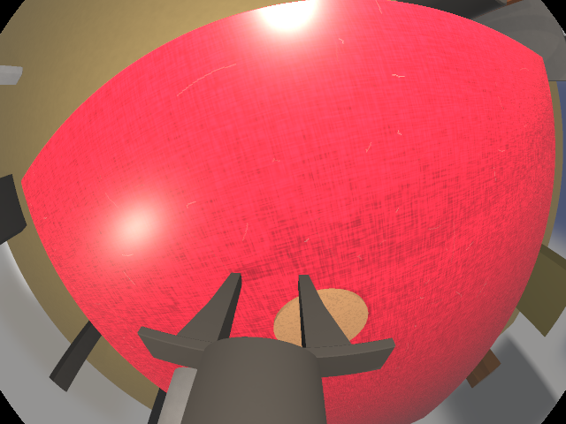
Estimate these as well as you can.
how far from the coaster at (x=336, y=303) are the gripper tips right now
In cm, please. 6.0 cm.
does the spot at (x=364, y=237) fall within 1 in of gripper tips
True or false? False.
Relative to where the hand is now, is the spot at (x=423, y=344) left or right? Right.
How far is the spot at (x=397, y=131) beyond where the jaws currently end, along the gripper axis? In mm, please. 6 mm.
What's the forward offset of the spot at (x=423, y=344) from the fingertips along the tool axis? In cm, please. 1.2 cm.
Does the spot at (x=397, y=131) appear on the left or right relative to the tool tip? Right.
